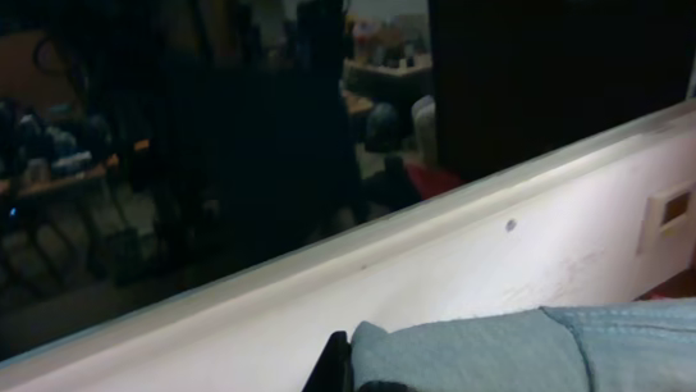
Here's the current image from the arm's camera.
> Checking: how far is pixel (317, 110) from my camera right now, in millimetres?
489 millimetres
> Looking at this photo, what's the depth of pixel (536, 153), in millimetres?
656 millimetres
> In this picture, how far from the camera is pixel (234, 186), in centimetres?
47.7 centimetres
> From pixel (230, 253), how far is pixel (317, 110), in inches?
7.8 inches
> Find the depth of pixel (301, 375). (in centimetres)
52.8 centimetres
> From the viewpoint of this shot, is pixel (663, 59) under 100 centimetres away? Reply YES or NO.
YES
